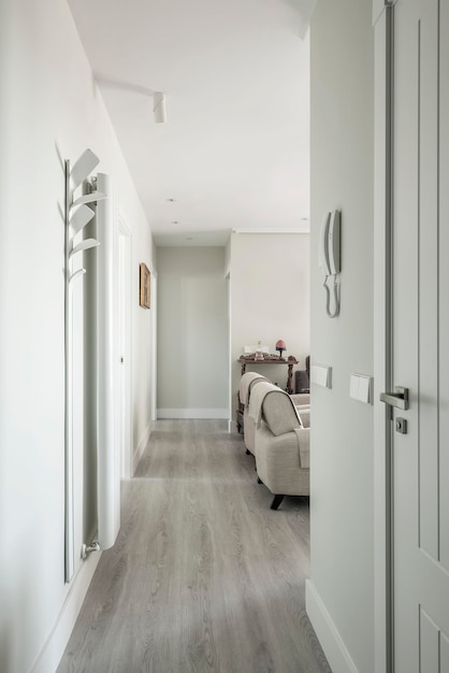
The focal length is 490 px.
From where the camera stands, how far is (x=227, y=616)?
211 cm

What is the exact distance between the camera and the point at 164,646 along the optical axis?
1.90 meters

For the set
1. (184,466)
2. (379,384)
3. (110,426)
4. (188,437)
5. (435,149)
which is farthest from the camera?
(188,437)

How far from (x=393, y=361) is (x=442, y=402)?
0.26m

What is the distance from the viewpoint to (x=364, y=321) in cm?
146

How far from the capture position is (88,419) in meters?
2.50

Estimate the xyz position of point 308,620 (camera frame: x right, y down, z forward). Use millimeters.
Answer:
(354, 1193, 2068)

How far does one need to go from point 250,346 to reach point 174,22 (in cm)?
434

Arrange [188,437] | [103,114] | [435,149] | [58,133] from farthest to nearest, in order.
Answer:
[188,437], [103,114], [58,133], [435,149]

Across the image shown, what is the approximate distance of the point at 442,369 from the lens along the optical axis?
0.99m

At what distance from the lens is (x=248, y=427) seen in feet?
15.4

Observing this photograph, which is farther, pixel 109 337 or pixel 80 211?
pixel 109 337

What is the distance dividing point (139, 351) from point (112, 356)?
2693 mm

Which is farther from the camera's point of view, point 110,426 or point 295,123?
point 295,123

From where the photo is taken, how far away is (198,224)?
5.97 meters

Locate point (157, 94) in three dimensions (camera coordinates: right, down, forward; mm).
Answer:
(-376, -1357, 2760)

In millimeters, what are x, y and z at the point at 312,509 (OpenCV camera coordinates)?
(374, 737, 2107)

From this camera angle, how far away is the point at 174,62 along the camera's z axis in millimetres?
2469

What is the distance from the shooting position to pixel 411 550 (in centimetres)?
113

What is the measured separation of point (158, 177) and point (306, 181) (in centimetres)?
130

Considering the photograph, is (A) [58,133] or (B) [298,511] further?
(B) [298,511]

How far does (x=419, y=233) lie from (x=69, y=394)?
1.41 metres

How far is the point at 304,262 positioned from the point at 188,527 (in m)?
3.98
